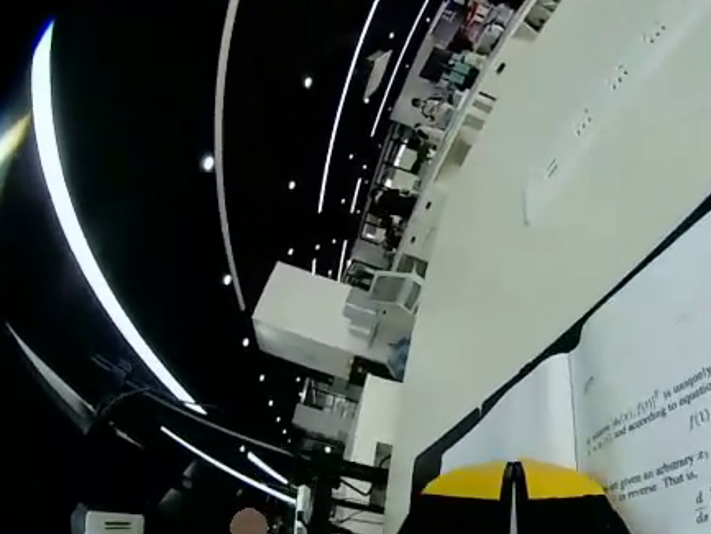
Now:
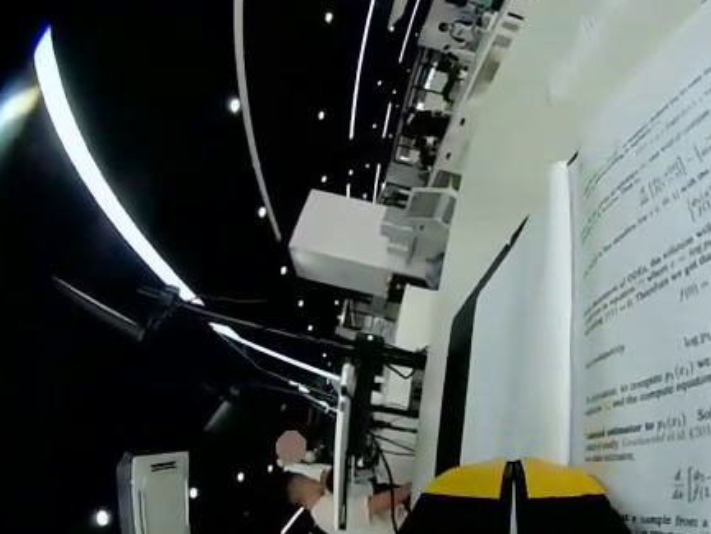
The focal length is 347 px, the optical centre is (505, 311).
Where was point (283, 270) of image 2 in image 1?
[245, 341]
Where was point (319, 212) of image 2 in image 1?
[284, 286]
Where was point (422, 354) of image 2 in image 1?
[383, 466]
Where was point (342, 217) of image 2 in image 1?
[306, 294]
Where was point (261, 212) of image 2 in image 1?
[227, 280]
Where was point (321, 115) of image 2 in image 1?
[291, 185]
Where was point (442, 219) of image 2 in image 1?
[405, 304]
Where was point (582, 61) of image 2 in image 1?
[575, 175]
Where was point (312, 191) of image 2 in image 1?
[278, 263]
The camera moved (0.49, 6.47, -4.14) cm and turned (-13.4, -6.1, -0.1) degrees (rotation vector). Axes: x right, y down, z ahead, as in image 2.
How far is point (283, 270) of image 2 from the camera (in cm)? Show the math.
Same point in image 1: (245, 341)
Lens distortion: too large to triangulate
Estimated depth ≈ 413.5 cm
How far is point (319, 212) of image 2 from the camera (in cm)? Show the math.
Same point in image 1: (284, 286)
Lens distortion: too large to triangulate
Estimated depth ≈ 412.5 cm
